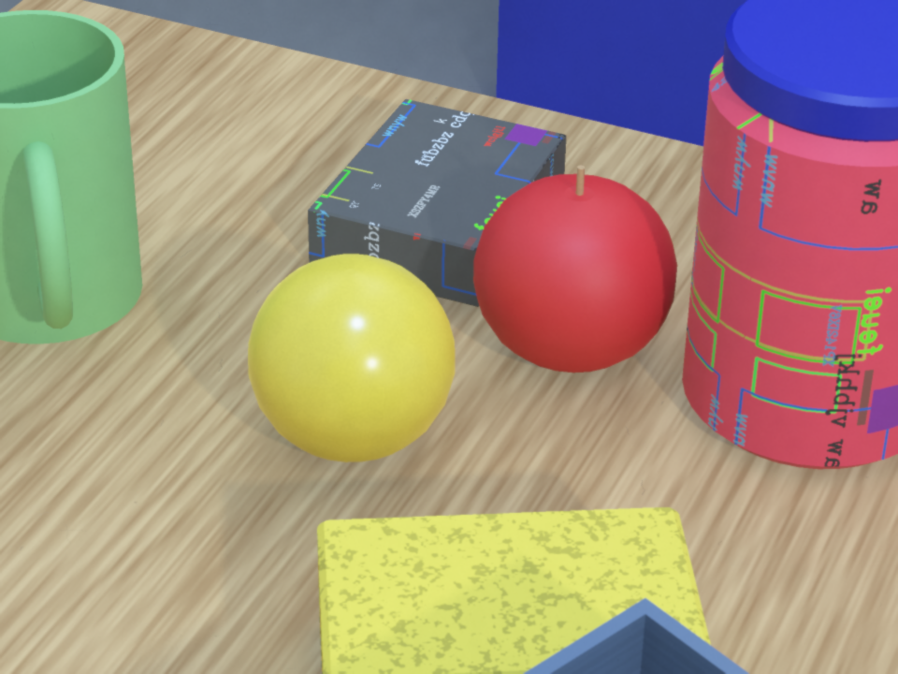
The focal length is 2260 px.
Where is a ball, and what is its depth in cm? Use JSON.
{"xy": [351, 358], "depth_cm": 69.3}
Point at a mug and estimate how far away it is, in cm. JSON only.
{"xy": [65, 180], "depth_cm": 75.2}
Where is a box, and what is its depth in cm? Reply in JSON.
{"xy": [430, 192], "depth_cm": 82.3}
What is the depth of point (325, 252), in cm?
82.1
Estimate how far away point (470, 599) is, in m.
0.624
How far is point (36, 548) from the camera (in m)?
0.700
